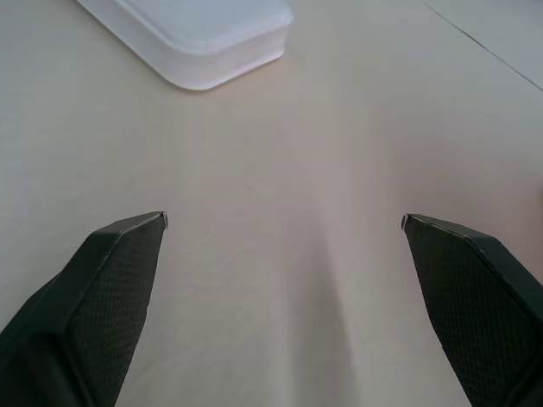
| camera depth of the surface at (211,272) | 124 millimeters |
| deeper of the surface at (250,13) and the surface at (511,322) | the surface at (250,13) |
| the surface at (443,270) depth (from camera) | 78 millimeters |
| depth of the surface at (123,300) | 70 millimeters |
| camera depth of the surface at (483,247) | 68 millimeters |
